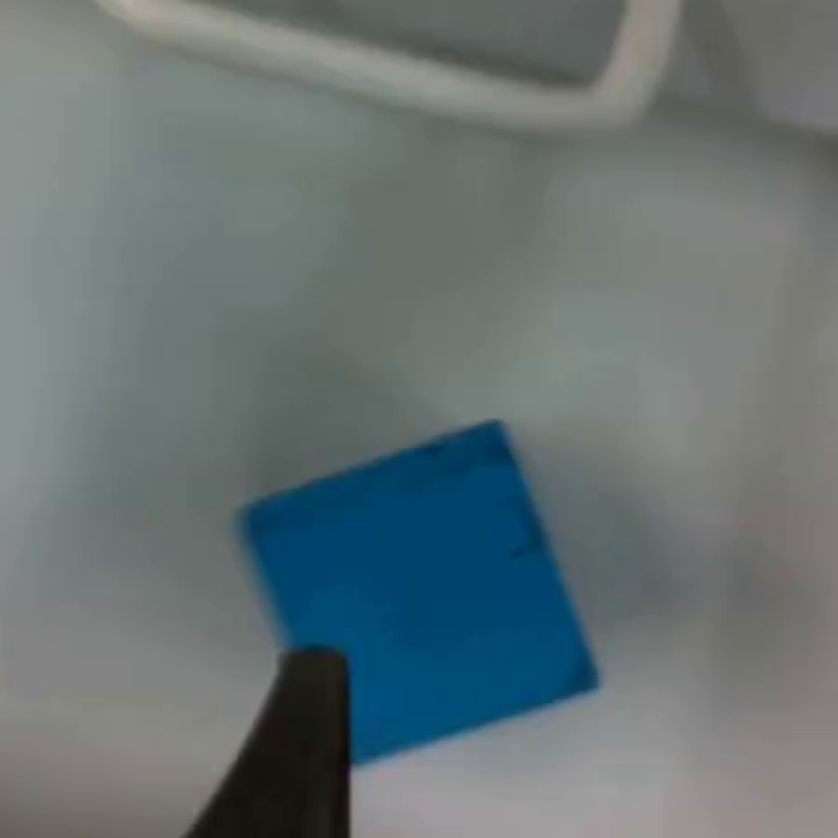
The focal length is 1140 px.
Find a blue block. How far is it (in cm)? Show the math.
Position in the image: (407, 561)
Endpoints: (372, 463), (463, 729)
Apparent size = √((463 − 372)² + (729 − 463)²) = 281 px
Physical size ≈ 4.8 cm
Depth = focal length × physical size / apparent size = 1140 × 4.8 / 281 = 19.5 cm
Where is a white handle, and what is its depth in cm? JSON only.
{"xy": [145, 8], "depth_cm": 13.6}
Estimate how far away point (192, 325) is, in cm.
26.7
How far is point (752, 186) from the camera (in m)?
0.24
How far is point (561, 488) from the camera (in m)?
0.26
